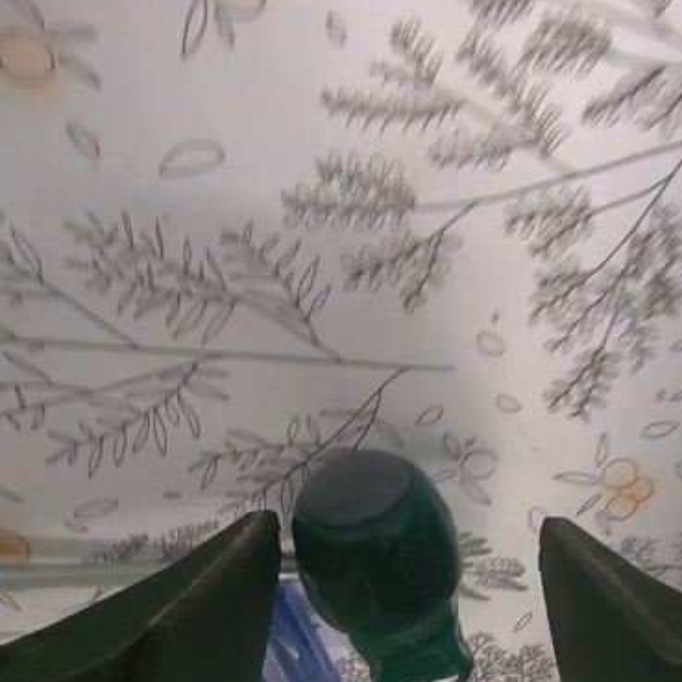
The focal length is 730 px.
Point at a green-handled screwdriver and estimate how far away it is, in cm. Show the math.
Location: (377, 549)
Edges: (315, 608), (456, 591)
Apparent size = √((456 − 315)² + (608 − 591)²) = 142 px
Physical size ≈ 2.8 cm
Depth = focal length × physical size / apparent size = 730 × 2.8 / 142 = 14.4 cm
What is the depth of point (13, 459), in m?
0.147
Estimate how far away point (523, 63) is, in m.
0.132
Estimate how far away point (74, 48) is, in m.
0.118
